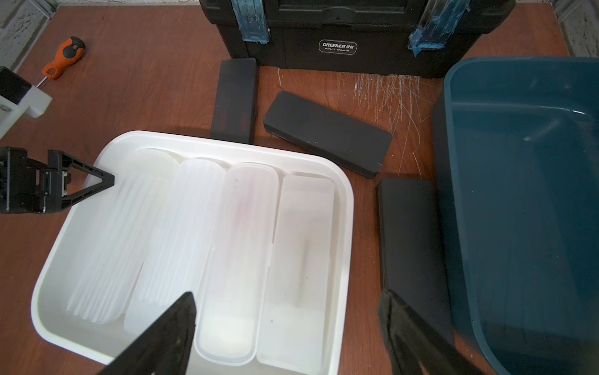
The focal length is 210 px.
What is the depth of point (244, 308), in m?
0.246
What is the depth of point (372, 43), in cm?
30.7
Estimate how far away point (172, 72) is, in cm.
42.0
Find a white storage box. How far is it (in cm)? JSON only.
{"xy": [227, 148], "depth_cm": 28.1}
